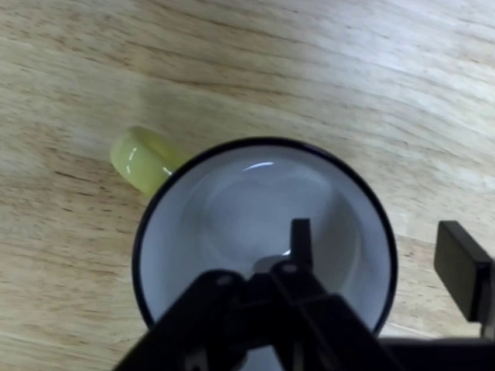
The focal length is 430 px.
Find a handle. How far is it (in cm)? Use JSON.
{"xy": [145, 158], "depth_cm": 20.7}
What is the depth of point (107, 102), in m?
0.23
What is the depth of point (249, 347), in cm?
11.7
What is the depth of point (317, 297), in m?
0.10
